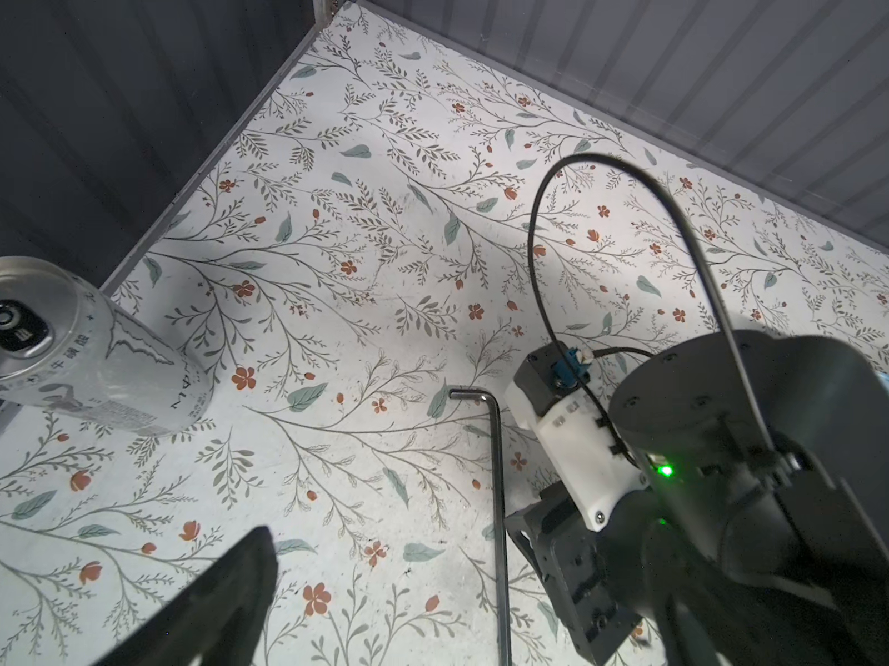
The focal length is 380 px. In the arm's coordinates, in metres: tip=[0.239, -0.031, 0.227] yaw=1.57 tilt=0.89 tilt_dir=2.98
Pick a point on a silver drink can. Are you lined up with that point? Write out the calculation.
Silver drink can: pixel (30, 338)
Going straight down, the gripper lands at: (400, 522)
Offset right in the picture ≈ -0.165 m
Offset up in the picture ≈ 0.071 m
Picture right, in the arm's axes = (cos(yaw), sin(yaw)) = (cos(1.57), sin(1.57)) = (0.001, 1.000)
Picture up, in the arm's axes = (-sin(yaw), cos(yaw)) = (-1.000, 0.001)
Move = offset right × picture right + offset up × picture up = -0.165 × (0.001, 1.000) + 0.071 × (-1.000, 0.001) = (-0.071, -0.165) m
Target = tip + move = (0.239, -0.031) + (-0.071, -0.165) = (0.168, -0.196) m
Distance to move = √((-0.071)² + (-0.165)²) = 0.180 m
Lined up (within 0.02 m)? 0.180 ≥ 0.02, so no
